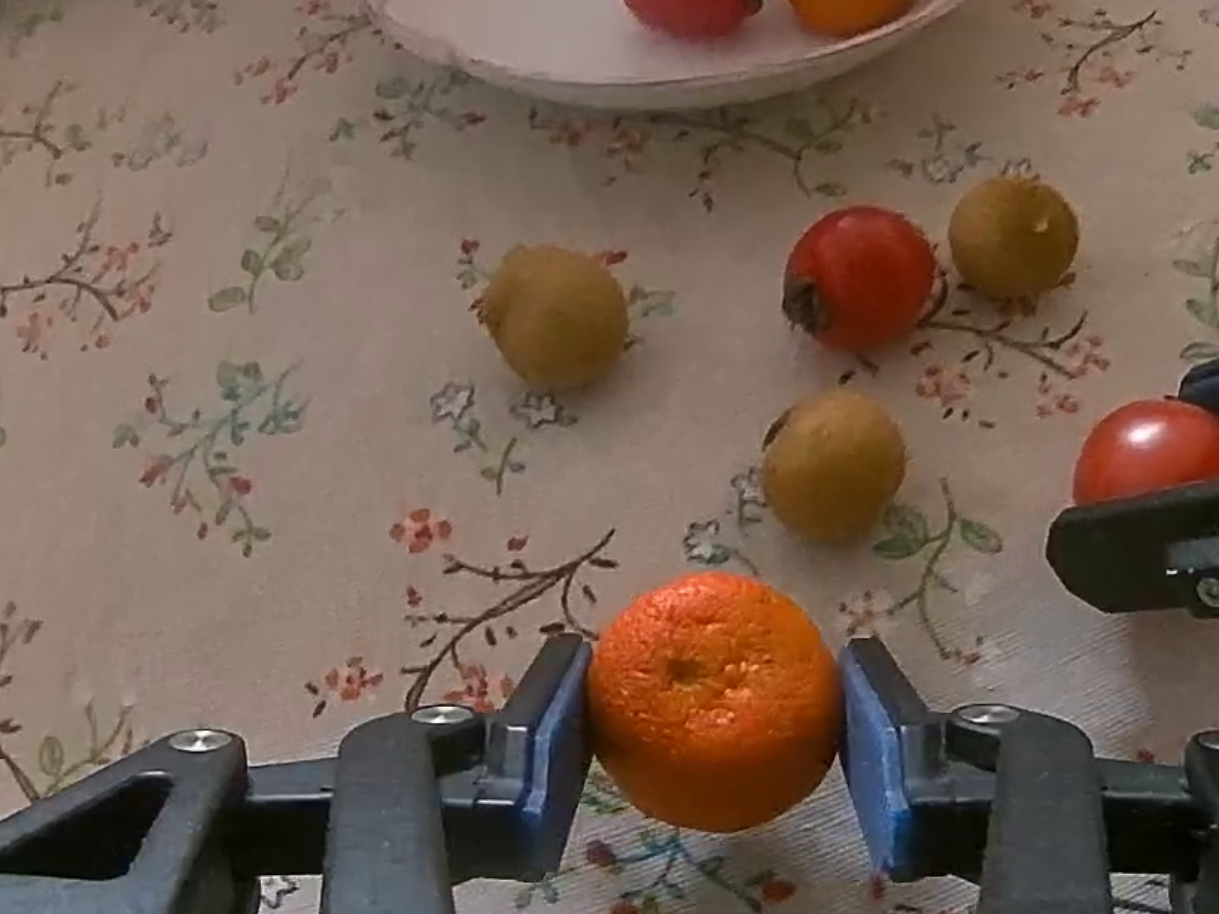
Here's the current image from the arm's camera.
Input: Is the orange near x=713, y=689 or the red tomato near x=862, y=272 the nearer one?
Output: The orange
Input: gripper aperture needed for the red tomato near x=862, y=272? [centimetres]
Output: 2.9 cm
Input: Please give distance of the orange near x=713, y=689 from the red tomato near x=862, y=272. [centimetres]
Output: 9.8 cm
